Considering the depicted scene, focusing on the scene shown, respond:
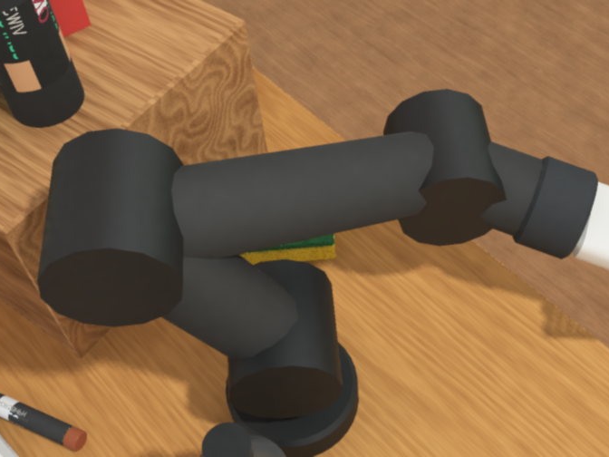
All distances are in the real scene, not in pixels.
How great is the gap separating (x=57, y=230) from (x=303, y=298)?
0.21m

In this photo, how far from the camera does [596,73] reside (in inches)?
79.51

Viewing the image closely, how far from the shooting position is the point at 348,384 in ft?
2.39

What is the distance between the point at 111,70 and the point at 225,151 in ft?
0.46

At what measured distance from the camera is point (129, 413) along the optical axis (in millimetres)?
768

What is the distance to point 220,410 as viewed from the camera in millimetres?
763

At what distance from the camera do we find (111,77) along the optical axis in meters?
0.74

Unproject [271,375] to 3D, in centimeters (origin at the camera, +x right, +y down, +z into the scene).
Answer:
(-2.3, 10.4, 62.6)

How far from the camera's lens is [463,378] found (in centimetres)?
76.1

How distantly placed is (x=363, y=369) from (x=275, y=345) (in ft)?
0.55

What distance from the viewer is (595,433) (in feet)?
2.36

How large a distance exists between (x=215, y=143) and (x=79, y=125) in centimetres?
14.5

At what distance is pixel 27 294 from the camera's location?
2.774 feet

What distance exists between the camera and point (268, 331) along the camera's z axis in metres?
0.62

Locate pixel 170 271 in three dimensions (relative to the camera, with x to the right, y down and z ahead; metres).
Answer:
(-0.077, 0.025, 0.515)

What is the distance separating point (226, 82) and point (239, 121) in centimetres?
5.6

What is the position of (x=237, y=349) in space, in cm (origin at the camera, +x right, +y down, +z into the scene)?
(-4.7, 8.5, 62.0)
